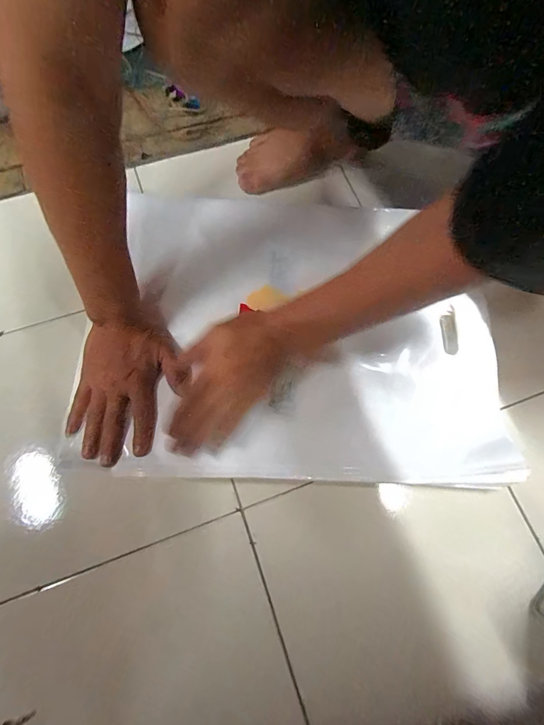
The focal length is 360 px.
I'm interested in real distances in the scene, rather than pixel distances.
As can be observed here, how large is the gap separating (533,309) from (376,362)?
0.277m

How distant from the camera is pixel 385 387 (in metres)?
0.427

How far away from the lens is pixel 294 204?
52.7 cm

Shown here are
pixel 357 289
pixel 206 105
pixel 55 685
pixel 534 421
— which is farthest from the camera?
pixel 206 105

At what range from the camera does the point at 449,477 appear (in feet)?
1.303

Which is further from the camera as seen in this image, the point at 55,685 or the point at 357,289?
the point at 55,685

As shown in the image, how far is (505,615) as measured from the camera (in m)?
0.386

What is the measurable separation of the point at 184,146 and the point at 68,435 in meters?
0.447

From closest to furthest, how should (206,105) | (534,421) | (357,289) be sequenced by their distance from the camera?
(357,289)
(534,421)
(206,105)

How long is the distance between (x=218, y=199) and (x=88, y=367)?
29.7cm

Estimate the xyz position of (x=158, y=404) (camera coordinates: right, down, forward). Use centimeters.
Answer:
(-13.2, 4.9, 41.6)

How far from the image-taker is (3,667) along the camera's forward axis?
35.8 centimetres

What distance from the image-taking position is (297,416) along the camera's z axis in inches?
16.05

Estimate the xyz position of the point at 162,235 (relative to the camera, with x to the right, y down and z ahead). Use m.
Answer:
(-0.150, -0.174, 0.486)

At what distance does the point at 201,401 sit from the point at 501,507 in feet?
1.203

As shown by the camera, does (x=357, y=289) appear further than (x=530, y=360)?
No

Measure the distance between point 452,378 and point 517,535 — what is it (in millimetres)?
189

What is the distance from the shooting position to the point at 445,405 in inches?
16.63

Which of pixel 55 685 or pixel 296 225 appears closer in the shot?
pixel 55 685

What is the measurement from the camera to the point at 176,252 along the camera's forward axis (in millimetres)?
478

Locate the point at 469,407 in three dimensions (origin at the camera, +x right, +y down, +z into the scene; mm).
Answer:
(231, 52, 425)

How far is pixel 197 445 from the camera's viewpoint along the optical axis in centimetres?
36.6

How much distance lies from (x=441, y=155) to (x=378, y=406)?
1.292 ft
